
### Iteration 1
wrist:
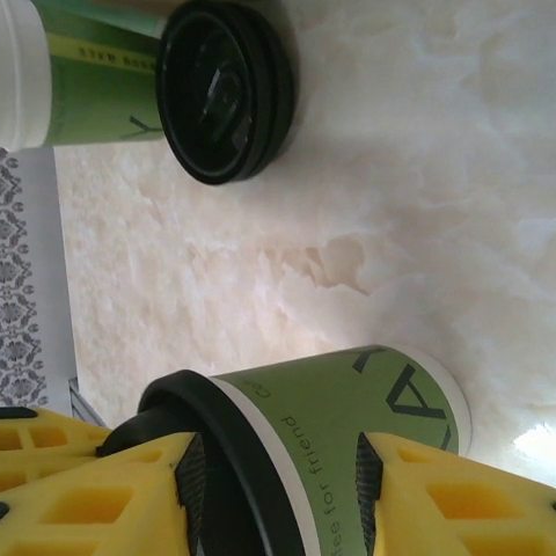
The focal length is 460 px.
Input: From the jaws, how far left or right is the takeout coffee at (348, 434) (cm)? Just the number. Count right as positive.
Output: 2.1
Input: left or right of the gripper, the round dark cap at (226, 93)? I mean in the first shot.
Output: left

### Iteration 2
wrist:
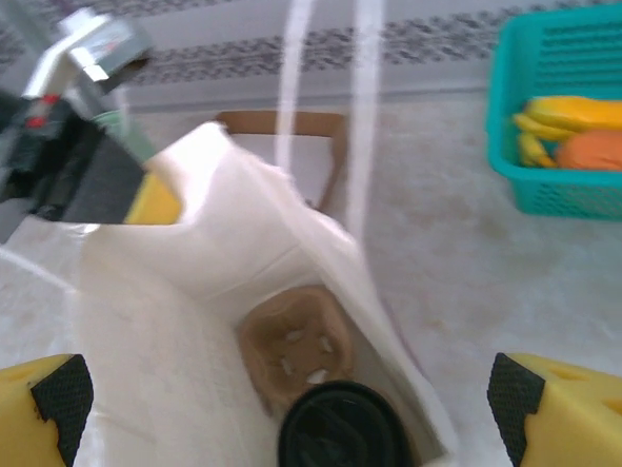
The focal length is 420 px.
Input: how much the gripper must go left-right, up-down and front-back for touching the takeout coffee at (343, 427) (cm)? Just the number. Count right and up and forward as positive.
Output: 3.7, -17.4, 11.9

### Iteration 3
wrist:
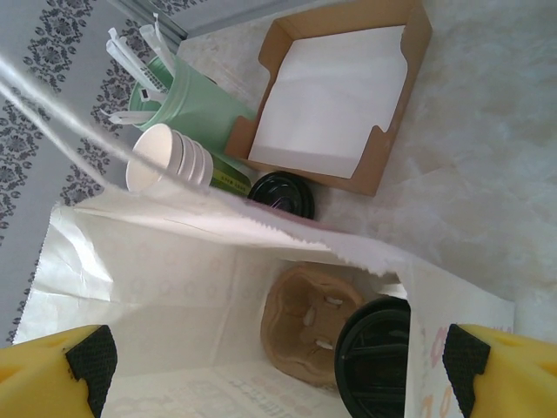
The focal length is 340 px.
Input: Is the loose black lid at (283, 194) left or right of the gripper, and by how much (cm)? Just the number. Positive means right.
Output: 0.6
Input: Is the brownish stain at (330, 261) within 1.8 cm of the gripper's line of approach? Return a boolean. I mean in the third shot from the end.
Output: False
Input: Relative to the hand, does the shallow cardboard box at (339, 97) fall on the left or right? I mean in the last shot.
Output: right
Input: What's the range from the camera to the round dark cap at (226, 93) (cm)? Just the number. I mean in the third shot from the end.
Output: 24.2
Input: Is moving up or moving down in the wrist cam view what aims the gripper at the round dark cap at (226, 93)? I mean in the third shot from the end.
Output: up
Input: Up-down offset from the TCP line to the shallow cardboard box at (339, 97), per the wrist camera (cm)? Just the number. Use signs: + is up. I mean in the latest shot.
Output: 1.7
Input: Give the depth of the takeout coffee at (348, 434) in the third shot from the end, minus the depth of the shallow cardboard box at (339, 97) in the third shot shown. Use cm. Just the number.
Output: -28.5
